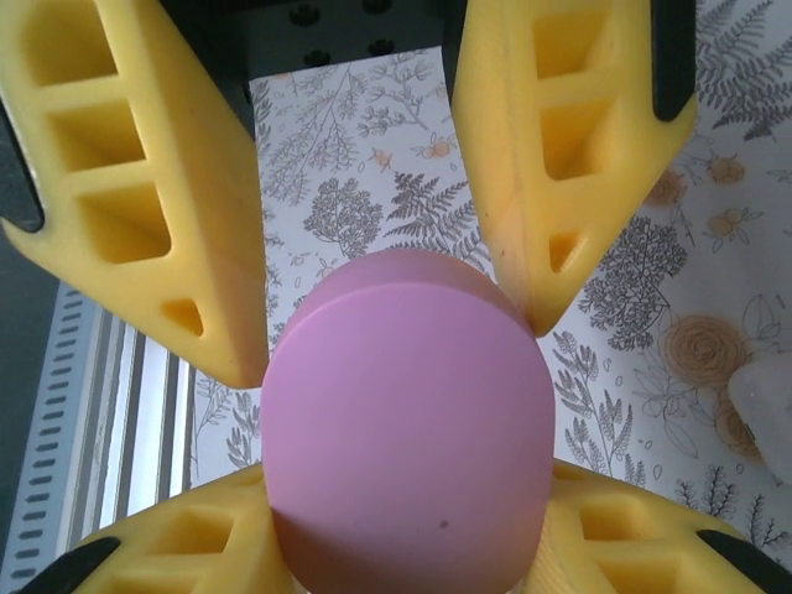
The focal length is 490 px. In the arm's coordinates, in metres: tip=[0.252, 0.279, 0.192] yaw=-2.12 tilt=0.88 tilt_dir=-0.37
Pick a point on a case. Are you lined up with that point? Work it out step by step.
Case: at (408, 421)
Where the gripper would land if lowered straight down: (405, 480)
Error right in the picture ≈ 0.008 m
Error up in the picture ≈ 0.005 m
Picture right, in the arm's axes = (cos(yaw), sin(yaw)) = (cos(-2.12), sin(-2.12)) = (-0.522, -0.853)
Picture up, in the arm's axes = (-sin(yaw), cos(yaw)) = (0.853, -0.522)
Move = error right · picture right + error up · picture up = 0.008 · (-0.522, -0.853) + 0.005 · (0.853, -0.522) = (0.000, -0.009) m
Target = tip + move = (0.252, 0.279) + (0.000, -0.009) = (0.252, 0.270) m
Length of the move = √(0.000² + (-0.009)²) = 0.009 m
Lined up (within 0.02 m)? 0.009 < 0.02, so yes
